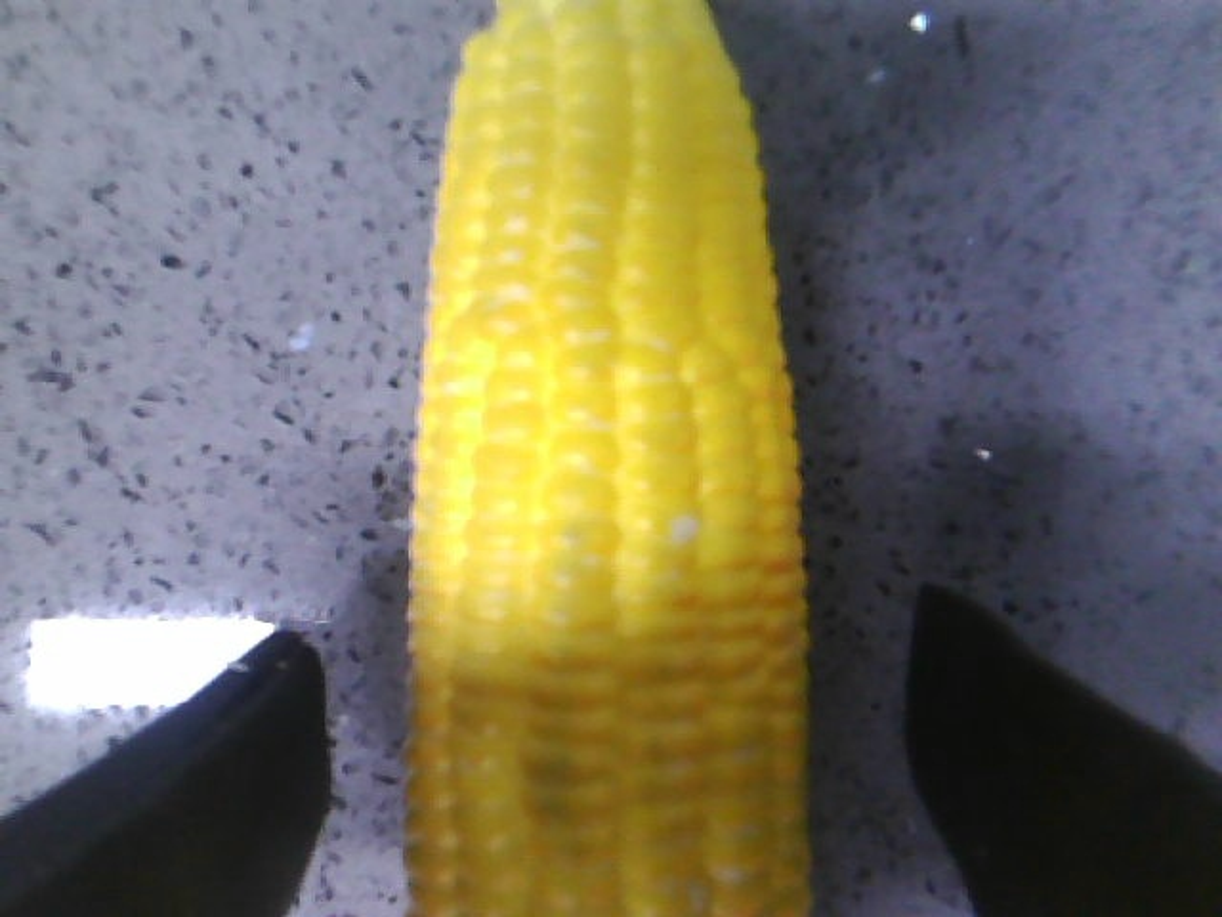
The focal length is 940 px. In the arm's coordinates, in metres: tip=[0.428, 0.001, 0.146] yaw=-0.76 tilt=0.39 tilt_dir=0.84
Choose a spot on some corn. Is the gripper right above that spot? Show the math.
Corn: at (608, 610)
Where the gripper would land: (629, 694)
Gap right in the image ~ -0.002 m
Gap up in the image ~ 0.013 m
Image right, in the arm's axes = (cos(yaw), sin(yaw)) = (cos(-0.76), sin(-0.76)) = (0.725, -0.689)
Image up, in the arm's axes = (-sin(yaw), cos(yaw)) = (0.689, 0.725)
Move = gap right * image right + gap up * image up = -0.002 * (0.725, -0.689) + 0.013 * (0.689, 0.725) = (0.008, 0.011) m
Goal = tip + move = (0.428, 0.001) + (0.008, 0.011) = (0.436, 0.012) m
Length of the move = sqrt(0.008**2 + 0.011**2) = 0.014 m
Lined up (within 0.02 m)? 0.014 < 0.02, so yes
